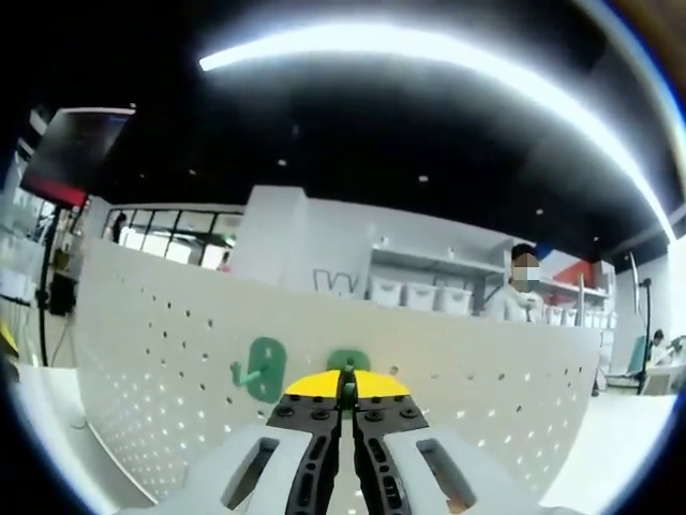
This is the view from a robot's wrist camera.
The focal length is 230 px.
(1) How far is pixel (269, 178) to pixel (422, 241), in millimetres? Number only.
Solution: 2072
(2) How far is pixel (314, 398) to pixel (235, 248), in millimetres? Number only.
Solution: 2842
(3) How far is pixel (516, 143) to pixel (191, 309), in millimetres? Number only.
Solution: 2488
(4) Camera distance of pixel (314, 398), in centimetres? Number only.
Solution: 7.7
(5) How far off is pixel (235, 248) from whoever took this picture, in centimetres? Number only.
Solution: 255.6
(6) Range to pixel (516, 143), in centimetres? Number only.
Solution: 147.7
